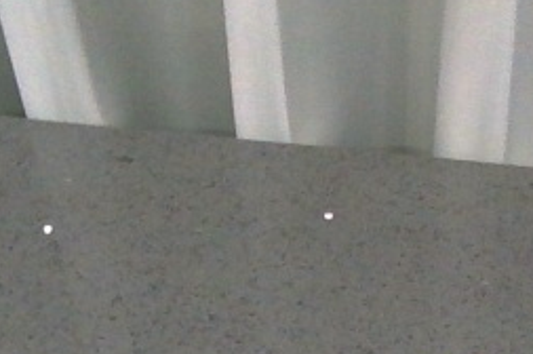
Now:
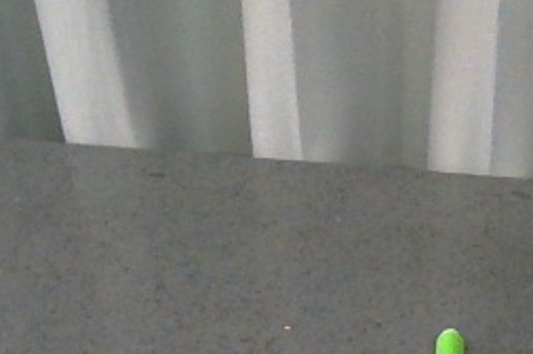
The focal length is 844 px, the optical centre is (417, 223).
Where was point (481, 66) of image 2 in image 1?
[496, 41]
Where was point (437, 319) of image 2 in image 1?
[438, 345]
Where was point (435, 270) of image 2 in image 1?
[438, 283]
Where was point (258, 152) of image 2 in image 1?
[241, 132]
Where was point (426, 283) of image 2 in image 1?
[427, 299]
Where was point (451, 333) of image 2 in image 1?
out of view
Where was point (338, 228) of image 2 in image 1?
[327, 228]
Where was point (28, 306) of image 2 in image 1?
out of view
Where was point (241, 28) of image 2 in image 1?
out of view
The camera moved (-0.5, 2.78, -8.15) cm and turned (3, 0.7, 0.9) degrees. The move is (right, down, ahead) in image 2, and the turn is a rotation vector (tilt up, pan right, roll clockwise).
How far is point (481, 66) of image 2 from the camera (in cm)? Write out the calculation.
Same point in image 1: (496, 41)
Lens distortion: small
With the camera's turn undone = (496, 41) rotated by (-3, -0.7, -0.9) degrees = (482, 86)
Shift in y = 86 − 66 = 20 px
Pixels from centre = 86 − 223 = -137 px
Depth = (focal length × move down − pixels from centre × move ahead) ÷ shift = (844 × 2.78 − (-137) × (-8.15)) ÷ 20 = (2346.32 − 1116.55) ÷ 20 = 1229.77 ÷ 20 = 61.5 cm
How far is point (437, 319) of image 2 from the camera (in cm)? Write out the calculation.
Same point in image 1: (438, 345)
Lens distortion: small
With the camera's turn undone = (438, 345) rotated by (-3, -0.7, -0.9) degrees = (430, 390)
Shift in y = 390 − 319 = 71 px
Pixels from centre = 390 − 223 = 167 px
Depth = (focal length × move down − pixels from centre × move ahead) ÷ shift = (844 × 2.78 − 167 × (-8.15)) ÷ 71 = (2346.32 − (-1361.05)) ÷ 71 = 3707.37 ÷ 71 = 52.2 cm
